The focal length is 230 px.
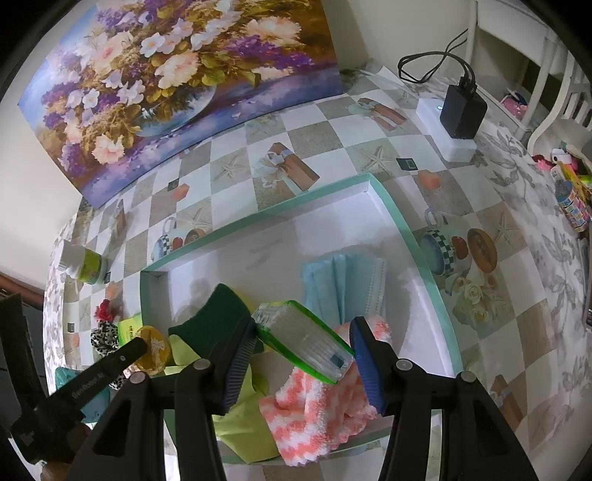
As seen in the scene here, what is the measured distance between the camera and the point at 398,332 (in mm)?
185

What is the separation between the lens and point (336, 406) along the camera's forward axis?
0.13 meters

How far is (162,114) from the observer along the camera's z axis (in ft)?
0.89

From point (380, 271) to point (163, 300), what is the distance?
25.0 centimetres

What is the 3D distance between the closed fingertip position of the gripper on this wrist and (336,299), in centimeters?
6.5

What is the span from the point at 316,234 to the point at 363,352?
15.2 cm

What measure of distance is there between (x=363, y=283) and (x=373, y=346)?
0.10m

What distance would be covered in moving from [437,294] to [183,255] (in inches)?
10.45

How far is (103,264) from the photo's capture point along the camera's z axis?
0.29m

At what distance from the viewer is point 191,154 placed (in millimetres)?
327

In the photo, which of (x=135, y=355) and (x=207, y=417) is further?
(x=135, y=355)

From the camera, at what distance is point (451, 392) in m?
0.06

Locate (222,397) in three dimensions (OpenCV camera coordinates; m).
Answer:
(-0.027, 0.047, 0.064)

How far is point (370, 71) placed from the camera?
313 mm

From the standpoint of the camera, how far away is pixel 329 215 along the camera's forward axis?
23.3cm

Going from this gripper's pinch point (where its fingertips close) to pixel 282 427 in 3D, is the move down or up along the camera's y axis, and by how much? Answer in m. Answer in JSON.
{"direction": "down", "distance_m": 0.083}

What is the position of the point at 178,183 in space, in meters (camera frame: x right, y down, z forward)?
(-0.192, -0.122, 0.308)

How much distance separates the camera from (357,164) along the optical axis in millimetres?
249

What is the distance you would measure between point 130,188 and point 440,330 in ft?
1.80

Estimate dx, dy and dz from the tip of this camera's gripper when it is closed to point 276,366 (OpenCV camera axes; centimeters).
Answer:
(-2.3, 6.2, 6.7)

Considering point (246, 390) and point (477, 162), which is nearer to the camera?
point (246, 390)

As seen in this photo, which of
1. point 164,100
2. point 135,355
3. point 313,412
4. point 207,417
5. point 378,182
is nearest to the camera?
point 207,417

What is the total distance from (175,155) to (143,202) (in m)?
0.10

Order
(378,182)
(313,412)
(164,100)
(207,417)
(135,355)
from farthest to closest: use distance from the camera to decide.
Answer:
(164,100) → (378,182) → (135,355) → (313,412) → (207,417)

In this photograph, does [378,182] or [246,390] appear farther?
[378,182]

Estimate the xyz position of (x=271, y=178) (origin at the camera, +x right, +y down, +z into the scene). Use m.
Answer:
(-0.036, -0.102, 0.268)

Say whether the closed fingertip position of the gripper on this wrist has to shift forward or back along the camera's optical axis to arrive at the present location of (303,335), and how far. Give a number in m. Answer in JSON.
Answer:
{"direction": "back", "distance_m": 0.026}
